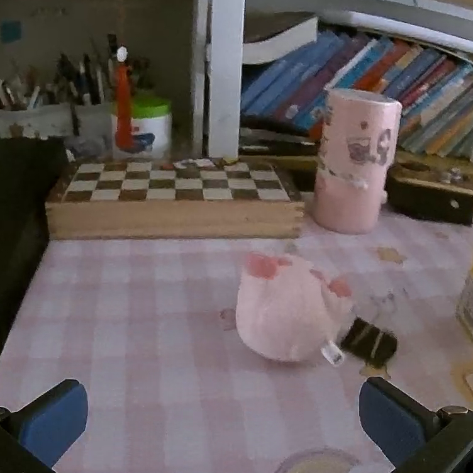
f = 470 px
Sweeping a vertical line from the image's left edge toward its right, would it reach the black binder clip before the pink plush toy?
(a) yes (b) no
(b) no
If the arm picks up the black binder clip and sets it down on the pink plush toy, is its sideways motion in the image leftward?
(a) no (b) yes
(b) yes
